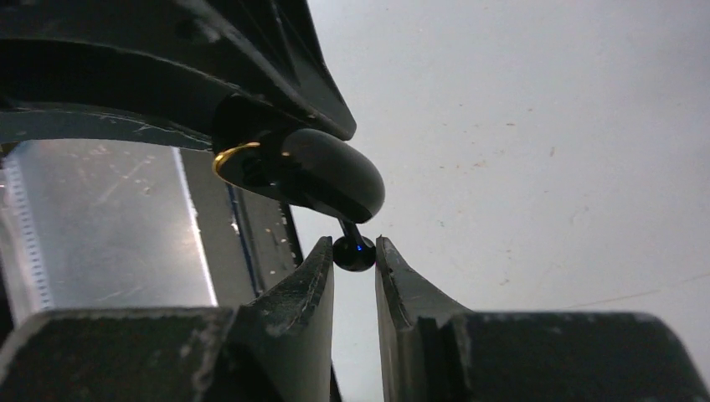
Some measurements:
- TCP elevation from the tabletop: 6.9 inches.
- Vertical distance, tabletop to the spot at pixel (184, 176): 0.0 inches.
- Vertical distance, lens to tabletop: 12.3 inches.
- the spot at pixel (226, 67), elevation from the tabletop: 9.3 inches.
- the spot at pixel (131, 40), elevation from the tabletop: 10.2 inches.
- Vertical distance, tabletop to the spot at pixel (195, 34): 9.8 inches.
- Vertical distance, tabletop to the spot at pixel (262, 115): 8.7 inches.
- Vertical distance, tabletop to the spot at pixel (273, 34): 8.5 inches.
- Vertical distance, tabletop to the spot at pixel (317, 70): 7.4 inches.
